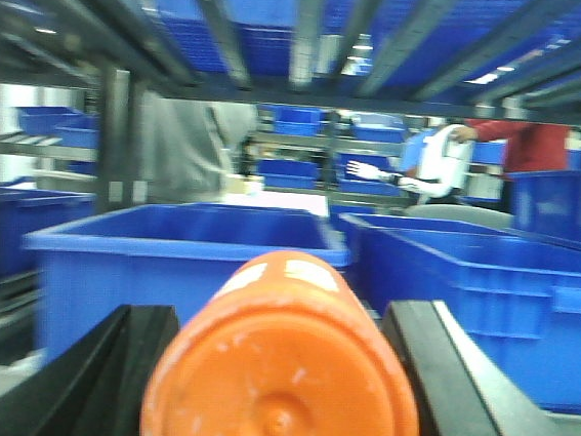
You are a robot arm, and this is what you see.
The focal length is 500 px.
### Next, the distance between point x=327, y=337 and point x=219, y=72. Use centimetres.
Roughly 105.6 cm in a straight line.

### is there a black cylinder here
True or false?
False.

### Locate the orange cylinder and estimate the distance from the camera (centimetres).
x=285, y=369, 8.8 cm

